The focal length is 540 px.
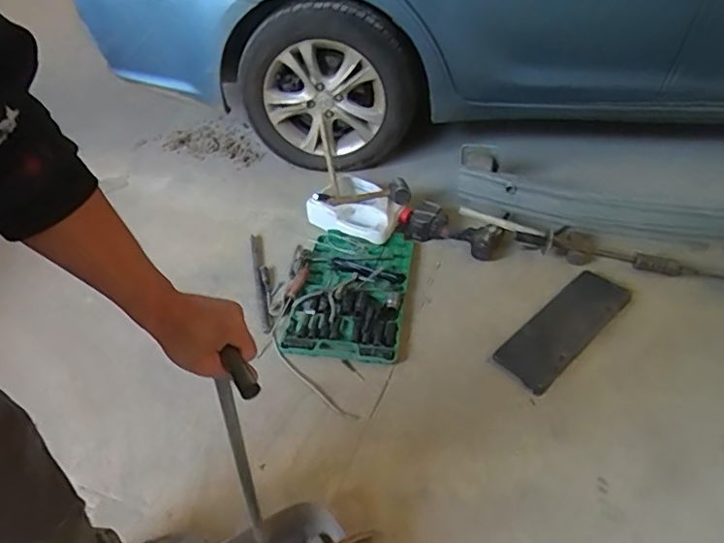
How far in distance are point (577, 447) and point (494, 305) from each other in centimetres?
44.3

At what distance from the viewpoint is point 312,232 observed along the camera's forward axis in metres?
1.707

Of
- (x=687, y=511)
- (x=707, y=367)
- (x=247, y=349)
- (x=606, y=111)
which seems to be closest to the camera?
(x=247, y=349)

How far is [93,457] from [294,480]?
0.442 meters

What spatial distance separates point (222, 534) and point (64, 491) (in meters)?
0.428

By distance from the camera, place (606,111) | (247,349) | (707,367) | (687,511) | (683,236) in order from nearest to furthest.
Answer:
1. (247,349)
2. (687,511)
3. (707,367)
4. (683,236)
5. (606,111)

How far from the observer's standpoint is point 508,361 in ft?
4.321

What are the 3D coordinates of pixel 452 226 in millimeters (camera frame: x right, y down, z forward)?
(272, -136, 1634)

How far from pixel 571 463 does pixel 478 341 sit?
378 mm

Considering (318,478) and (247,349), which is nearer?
(247,349)

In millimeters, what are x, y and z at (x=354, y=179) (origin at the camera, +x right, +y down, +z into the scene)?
(-26, -305, 1806)

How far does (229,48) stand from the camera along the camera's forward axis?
5.751ft

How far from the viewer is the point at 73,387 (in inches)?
51.59

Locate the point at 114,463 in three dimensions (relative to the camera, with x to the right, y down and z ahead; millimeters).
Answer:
(-531, 411, 1165)

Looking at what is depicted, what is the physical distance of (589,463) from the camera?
1.093 meters

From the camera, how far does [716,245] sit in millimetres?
1440

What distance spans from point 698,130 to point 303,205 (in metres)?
1.201

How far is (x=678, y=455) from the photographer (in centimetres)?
109.9

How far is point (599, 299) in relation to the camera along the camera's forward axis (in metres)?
1.371

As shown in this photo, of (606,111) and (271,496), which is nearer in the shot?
(271,496)

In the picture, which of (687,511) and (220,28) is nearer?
(687,511)

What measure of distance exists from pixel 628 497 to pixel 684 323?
522mm

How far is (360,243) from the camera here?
63.96 inches
